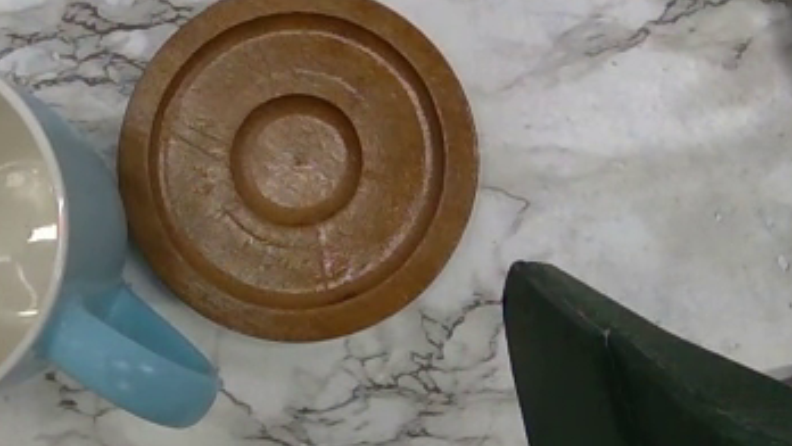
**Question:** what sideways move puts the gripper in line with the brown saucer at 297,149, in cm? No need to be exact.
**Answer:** Something like 1 cm right.

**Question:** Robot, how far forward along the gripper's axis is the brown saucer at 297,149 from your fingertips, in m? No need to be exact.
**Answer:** Around 0.10 m to go.

